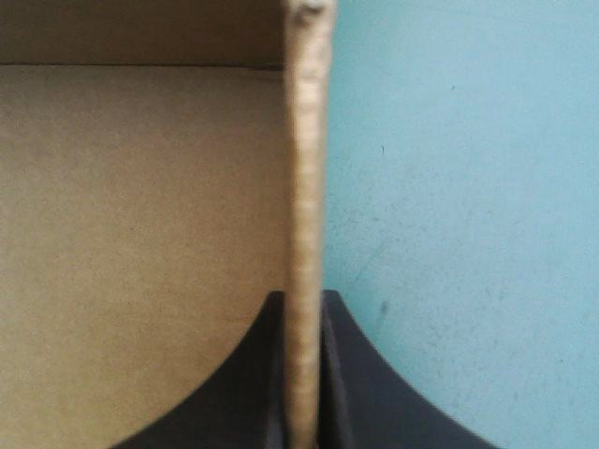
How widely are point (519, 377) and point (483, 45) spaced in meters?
0.297

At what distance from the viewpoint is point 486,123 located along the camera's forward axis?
418mm

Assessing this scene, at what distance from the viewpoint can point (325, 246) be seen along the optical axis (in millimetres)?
405

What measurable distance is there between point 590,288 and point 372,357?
0.348 meters

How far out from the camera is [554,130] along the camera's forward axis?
0.406m

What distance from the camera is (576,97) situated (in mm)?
413

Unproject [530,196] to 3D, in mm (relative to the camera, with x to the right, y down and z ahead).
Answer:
(194, -5, 391)

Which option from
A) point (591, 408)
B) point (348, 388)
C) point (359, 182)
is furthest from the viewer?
point (359, 182)

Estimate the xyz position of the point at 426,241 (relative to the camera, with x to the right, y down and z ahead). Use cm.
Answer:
(10.8, 3.3, 39.2)

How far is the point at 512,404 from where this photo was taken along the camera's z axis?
0.343 metres

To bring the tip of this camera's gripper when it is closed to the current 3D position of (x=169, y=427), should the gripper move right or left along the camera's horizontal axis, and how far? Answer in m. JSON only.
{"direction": "left", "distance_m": 0.020}

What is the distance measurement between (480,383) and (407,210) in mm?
146

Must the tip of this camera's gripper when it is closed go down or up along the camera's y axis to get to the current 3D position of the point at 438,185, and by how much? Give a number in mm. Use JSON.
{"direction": "up", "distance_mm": 47}

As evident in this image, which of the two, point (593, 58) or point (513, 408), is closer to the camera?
point (513, 408)

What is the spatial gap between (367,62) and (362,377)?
419mm

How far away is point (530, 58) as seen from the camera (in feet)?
1.419

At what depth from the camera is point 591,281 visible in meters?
0.361

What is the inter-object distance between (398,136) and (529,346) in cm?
20.4

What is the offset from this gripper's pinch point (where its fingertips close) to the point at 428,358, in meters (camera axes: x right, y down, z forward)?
(0.100, 0.089, 0.240)

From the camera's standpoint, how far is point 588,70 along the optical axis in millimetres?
420

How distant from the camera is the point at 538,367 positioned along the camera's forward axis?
34.8 centimetres

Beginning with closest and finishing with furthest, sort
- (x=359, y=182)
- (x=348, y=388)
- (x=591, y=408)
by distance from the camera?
1. (x=348, y=388)
2. (x=591, y=408)
3. (x=359, y=182)

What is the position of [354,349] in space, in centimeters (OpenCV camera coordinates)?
(1.1, 2.9, 9.1)

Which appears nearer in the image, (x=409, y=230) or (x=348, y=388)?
(x=348, y=388)

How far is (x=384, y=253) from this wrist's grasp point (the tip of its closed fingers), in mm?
282

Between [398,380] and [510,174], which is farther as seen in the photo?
[510,174]

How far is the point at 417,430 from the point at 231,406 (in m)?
0.027
